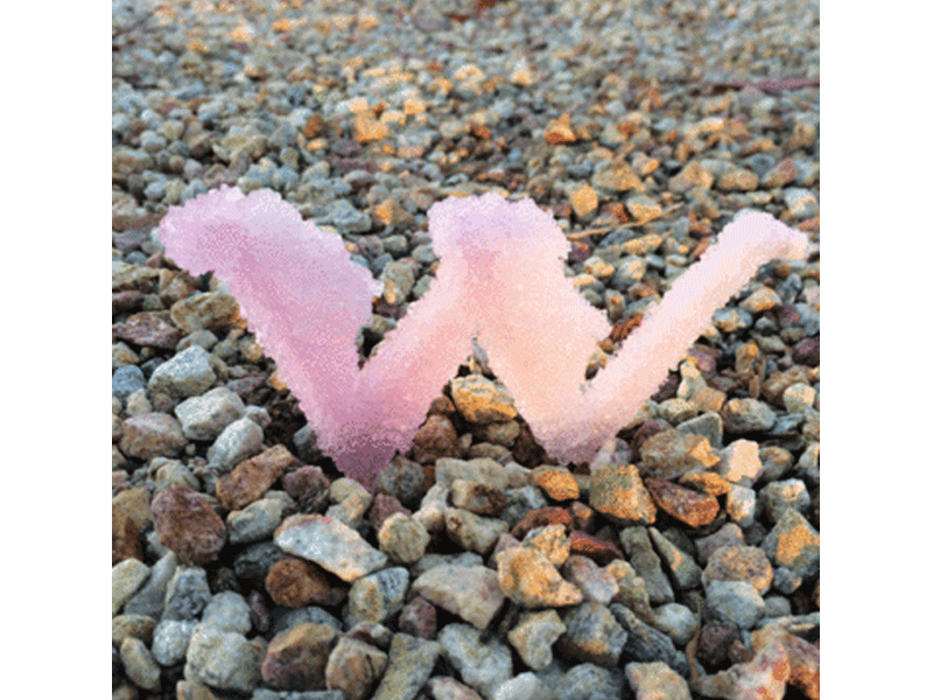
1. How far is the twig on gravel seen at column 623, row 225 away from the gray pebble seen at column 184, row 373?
Roughly 13.1 cm.
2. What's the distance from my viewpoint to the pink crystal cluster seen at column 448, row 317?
Roughly 19.1 cm.
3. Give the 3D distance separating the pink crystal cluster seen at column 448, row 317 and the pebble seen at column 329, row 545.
Roughly 4.5 cm.
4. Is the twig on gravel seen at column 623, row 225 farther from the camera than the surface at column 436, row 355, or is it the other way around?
The twig on gravel seen at column 623, row 225.
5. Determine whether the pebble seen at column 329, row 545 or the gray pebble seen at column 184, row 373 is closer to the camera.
The pebble.
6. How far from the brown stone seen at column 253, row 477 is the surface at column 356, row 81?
Roughly 23.2 cm.
